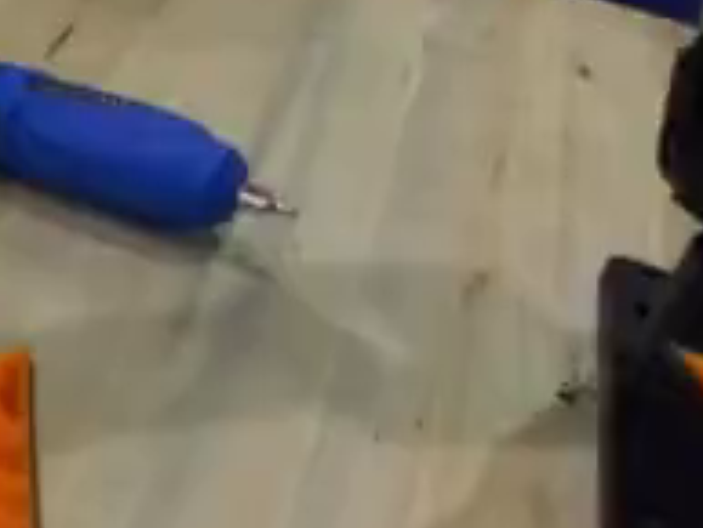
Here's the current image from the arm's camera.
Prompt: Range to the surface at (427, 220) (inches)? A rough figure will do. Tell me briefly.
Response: The distance between the lens and the surface at (427, 220) is 25 in.

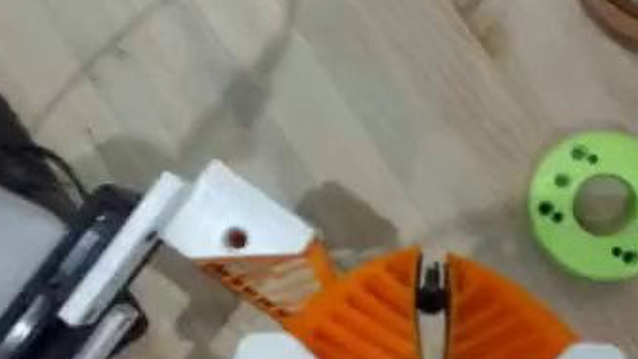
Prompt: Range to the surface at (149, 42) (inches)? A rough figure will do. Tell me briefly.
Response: The distance between the lens and the surface at (149, 42) is 19 in.

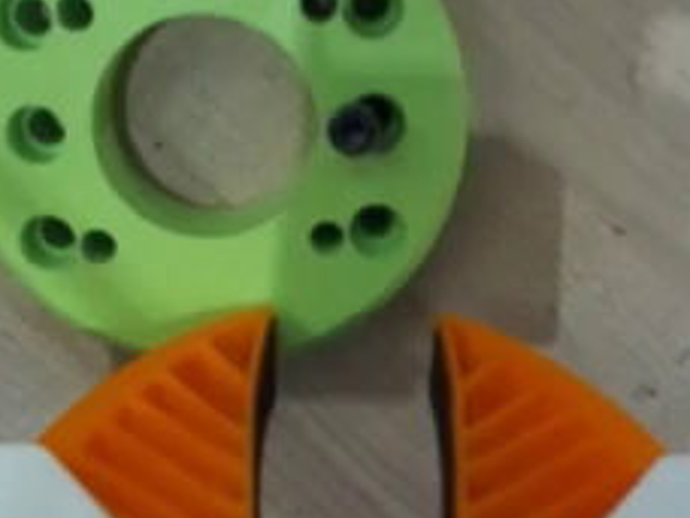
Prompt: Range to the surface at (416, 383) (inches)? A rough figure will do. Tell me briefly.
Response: The distance between the lens and the surface at (416, 383) is 9 in.

